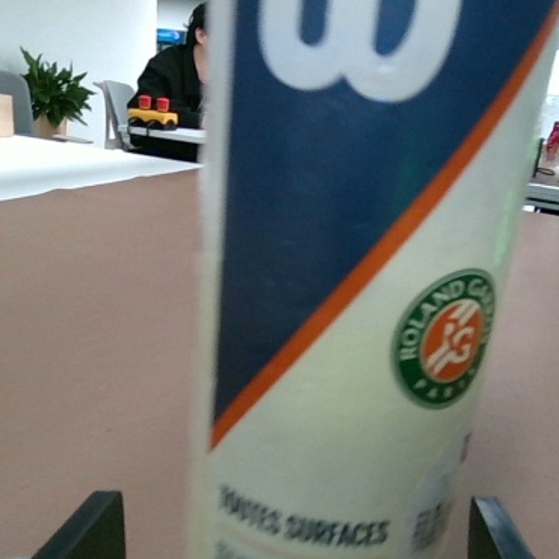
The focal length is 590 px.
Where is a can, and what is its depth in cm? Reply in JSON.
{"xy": [381, 67], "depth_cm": 9.2}
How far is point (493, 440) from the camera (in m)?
0.32
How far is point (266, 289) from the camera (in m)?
0.11
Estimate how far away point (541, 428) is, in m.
0.33
